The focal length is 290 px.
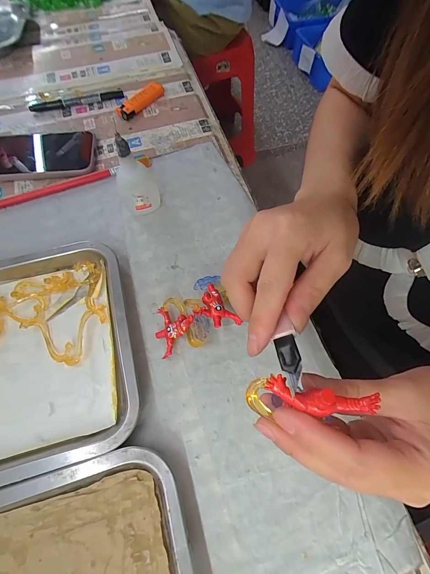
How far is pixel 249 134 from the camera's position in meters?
1.36

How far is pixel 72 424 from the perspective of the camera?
0.846ft

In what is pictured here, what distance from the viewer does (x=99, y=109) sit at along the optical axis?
450 mm

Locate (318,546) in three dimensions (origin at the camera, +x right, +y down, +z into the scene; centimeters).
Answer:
(7.9, 19.9, 22.0)

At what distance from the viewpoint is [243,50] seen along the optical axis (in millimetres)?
1020

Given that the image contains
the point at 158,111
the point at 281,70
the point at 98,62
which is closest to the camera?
the point at 158,111

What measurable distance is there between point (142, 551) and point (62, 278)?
25.9cm

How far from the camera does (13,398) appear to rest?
0.893 feet

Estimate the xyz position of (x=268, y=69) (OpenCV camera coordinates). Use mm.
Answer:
(349, -1409, 1862)

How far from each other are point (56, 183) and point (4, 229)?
3.44 inches

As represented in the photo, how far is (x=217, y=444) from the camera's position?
9.89 inches

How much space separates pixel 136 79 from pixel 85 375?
0.48 meters

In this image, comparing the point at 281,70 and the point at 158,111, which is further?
the point at 281,70

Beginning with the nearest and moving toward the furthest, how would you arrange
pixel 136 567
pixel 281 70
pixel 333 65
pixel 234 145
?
pixel 136 567
pixel 333 65
pixel 234 145
pixel 281 70

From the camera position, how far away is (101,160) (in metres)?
0.40

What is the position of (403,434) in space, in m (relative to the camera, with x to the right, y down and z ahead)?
(0.092, 0.072, 0.140)

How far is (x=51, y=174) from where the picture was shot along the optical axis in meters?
0.38

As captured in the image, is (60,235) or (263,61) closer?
(60,235)

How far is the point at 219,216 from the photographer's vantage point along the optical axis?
356 mm

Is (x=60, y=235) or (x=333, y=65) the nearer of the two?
(x=333, y=65)

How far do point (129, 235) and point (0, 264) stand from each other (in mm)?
140

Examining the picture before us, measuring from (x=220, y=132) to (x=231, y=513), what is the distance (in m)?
0.46

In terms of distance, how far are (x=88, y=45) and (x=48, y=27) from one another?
225 mm
